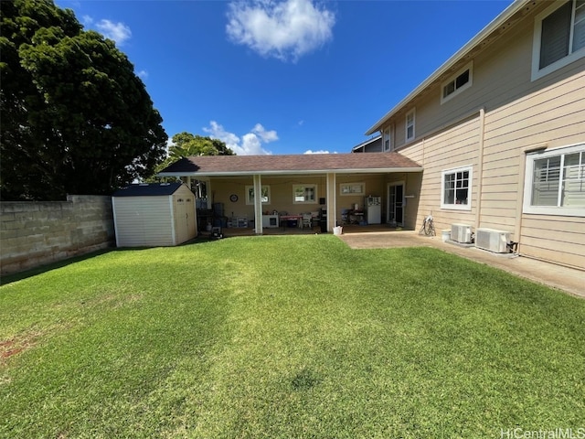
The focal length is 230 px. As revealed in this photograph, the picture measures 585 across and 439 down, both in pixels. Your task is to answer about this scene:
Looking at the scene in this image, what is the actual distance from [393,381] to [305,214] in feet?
34.3

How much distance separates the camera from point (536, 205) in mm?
5152

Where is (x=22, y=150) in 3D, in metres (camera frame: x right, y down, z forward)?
(-9.32, -2.38, 8.09)

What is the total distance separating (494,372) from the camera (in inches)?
80.5

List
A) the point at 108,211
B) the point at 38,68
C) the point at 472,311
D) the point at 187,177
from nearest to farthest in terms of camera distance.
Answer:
1. the point at 472,311
2. the point at 38,68
3. the point at 108,211
4. the point at 187,177

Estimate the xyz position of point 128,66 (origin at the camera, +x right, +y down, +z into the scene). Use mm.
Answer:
(-6127, -5717, 8758)

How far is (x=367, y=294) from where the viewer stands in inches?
149

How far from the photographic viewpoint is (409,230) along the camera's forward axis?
33.2 ft

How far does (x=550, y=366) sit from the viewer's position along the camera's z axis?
2.09 meters

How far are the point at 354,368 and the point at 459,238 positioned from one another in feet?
21.4

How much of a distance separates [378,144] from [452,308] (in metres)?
14.7

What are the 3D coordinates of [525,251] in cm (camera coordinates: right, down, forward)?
(539, 75, 544)

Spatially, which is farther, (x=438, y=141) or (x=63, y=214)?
(x=438, y=141)

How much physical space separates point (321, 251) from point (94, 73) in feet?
29.0

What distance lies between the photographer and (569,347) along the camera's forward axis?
2.33 metres

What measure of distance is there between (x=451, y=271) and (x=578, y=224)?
7.94 feet

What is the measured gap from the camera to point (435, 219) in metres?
8.70

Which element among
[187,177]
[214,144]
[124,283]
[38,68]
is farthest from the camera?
[214,144]

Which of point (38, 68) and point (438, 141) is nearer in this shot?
point (38, 68)

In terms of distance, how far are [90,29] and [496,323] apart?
13228 mm

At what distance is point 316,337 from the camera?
2686 millimetres

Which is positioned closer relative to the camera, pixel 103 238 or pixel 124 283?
pixel 124 283

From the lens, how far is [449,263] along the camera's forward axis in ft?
16.8
